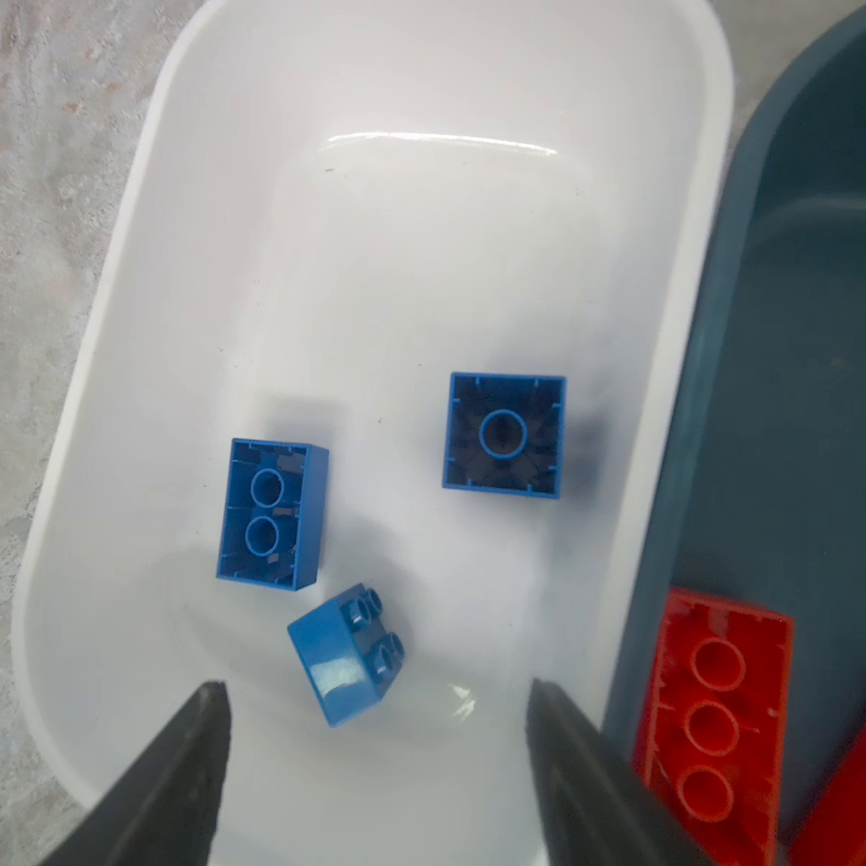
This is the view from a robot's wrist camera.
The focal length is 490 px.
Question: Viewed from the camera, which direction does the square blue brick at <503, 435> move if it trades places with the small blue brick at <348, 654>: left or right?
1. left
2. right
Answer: 1

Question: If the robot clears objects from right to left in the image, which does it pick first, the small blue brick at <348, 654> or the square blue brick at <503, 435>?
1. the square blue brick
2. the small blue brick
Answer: 1

